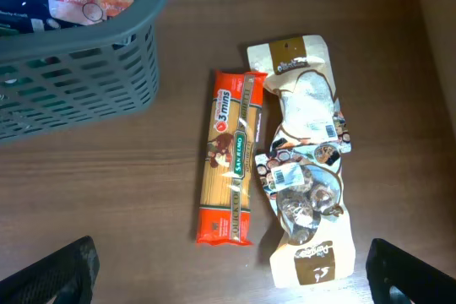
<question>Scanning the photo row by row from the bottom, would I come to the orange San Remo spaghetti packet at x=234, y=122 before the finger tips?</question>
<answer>No</answer>
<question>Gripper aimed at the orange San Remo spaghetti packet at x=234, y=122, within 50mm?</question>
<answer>No</answer>
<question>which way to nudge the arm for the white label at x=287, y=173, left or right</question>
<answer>right</answer>
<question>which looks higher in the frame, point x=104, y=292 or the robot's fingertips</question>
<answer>The robot's fingertips</answer>
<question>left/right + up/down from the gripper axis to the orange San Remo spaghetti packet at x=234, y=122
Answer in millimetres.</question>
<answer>1 to the left, then 76 down</answer>
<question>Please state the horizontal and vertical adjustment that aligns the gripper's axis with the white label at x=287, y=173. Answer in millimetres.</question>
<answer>90 to the right, then 156 down</answer>
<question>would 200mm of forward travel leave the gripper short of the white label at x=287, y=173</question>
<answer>Yes</answer>
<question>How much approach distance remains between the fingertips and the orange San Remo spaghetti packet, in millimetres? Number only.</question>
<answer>366</answer>
